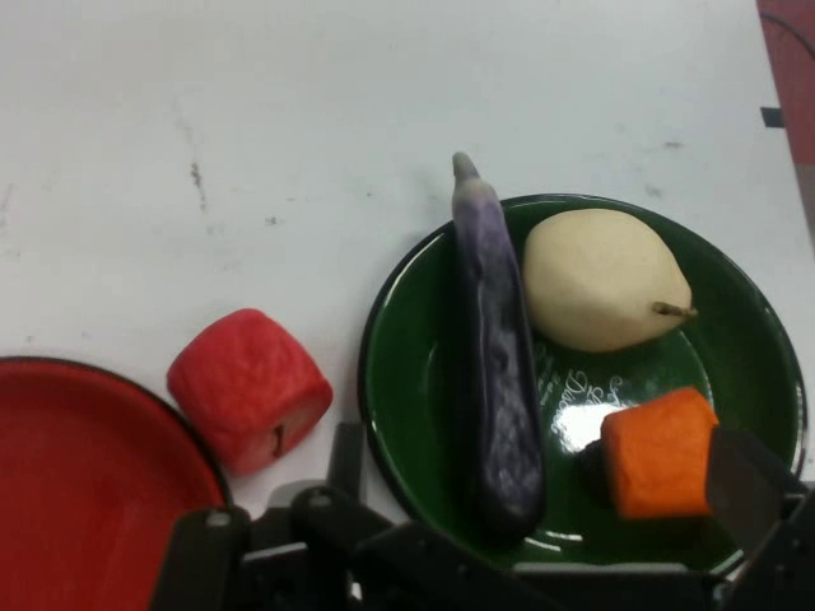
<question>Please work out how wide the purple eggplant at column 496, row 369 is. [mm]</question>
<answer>30 mm.</answer>
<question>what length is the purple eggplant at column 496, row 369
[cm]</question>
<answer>18.0 cm.</answer>
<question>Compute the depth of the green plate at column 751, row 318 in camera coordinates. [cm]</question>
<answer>41.0 cm.</answer>
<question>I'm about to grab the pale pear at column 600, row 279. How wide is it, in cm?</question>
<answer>7.7 cm.</answer>
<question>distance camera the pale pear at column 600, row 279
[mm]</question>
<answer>380 mm.</answer>
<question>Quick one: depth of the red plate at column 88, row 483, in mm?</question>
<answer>382 mm.</answer>
